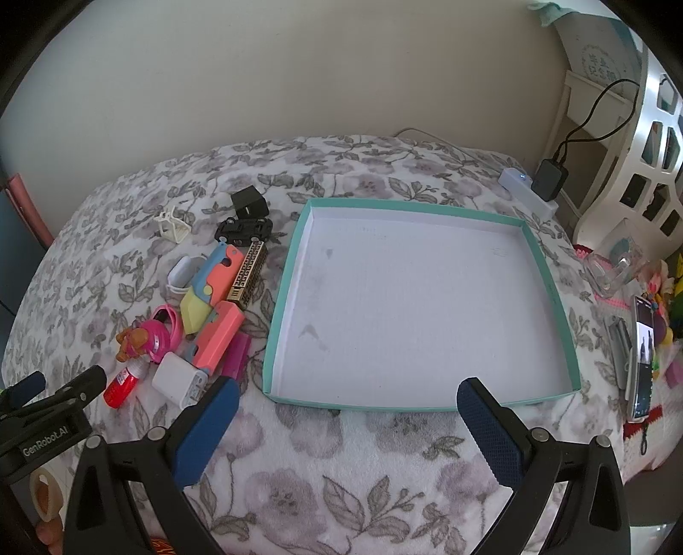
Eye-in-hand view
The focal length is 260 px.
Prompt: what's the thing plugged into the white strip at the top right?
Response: a black power adapter

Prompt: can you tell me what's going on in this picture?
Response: a robot gripper is over a table with a floral cloth, with a pile of small toys and other bits on the left and an empty white tray with a teal rim next to it.

Prompt: Tell me the distance from the viewpoint to the surface at (526, 387). I need it in meters. Roughly is fine.
Response: 0.20 m

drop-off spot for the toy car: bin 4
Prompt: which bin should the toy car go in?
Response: bin 4

Prompt: Which has the larger distance to the camera, the teal box tray seen at (418, 308) or the white power strip seen at (526, 190)?
Response: The white power strip

Prompt: I want to know how far the white power strip seen at (526, 190) is from the teal box tray seen at (418, 308). I need it in meters. Roughly is fine.
Response: 0.32 m

